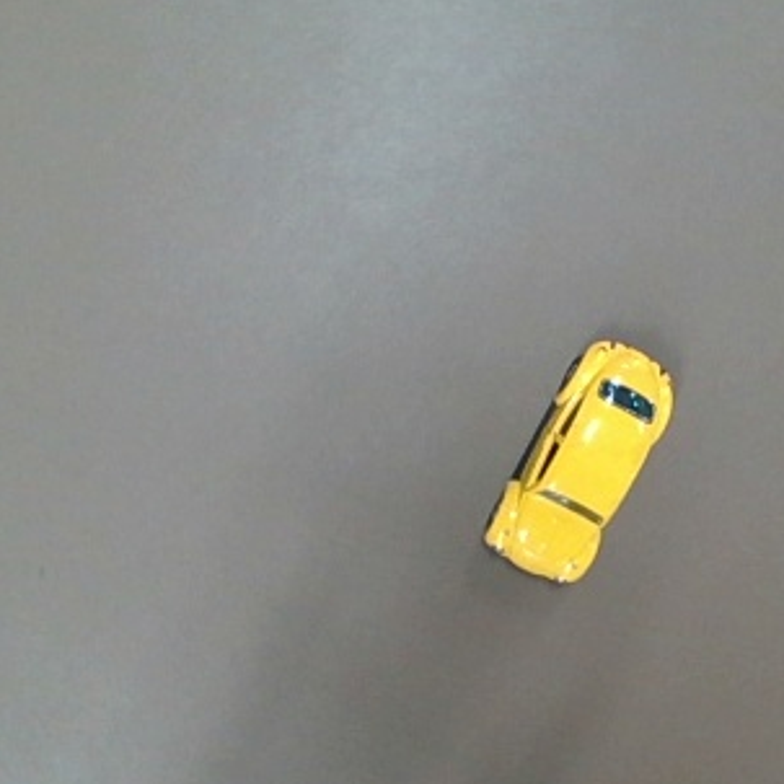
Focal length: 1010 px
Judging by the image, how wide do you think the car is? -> 4.6 centimetres.
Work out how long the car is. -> 10.5 centimetres.
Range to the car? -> 41.4 centimetres.
